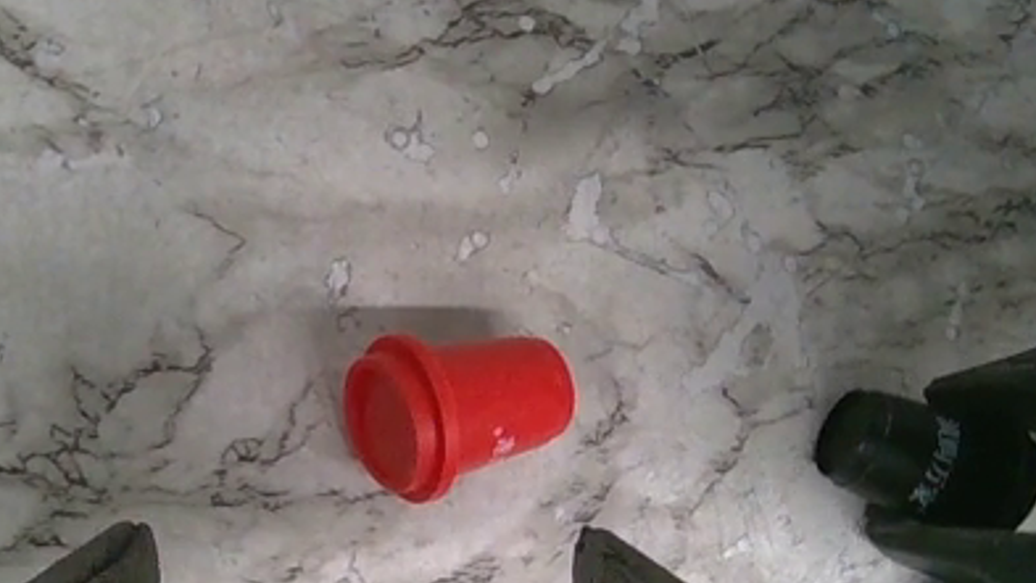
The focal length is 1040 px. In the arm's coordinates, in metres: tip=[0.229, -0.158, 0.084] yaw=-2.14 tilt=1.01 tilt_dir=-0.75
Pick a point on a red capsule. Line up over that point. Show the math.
Red capsule: at (460, 412)
Where the gripper would land: (244, 543)
Error right in the image ~ 0.038 m
Error up in the image ~ 0.026 m
Image right, in the arm's axes = (cos(yaw), sin(yaw)) = (cos(-2.14), sin(-2.14)) = (-0.539, -0.842)
Image up, in the arm's axes = (-sin(yaw), cos(yaw)) = (0.842, -0.539)
Move = error right * image right + error up * image up = 0.038 * (-0.539, -0.842) + 0.026 * (0.842, -0.539) = (0.001, -0.046) m
Goal = tip + move = (0.229, -0.158) + (0.001, -0.046) = (0.230, -0.204) m
Length of the move = sqrt(0.001**2 + (-0.046)**2) = 0.046 m
Lined up before the move (within 0.02 m)? 0.046 >= 0.02, so no
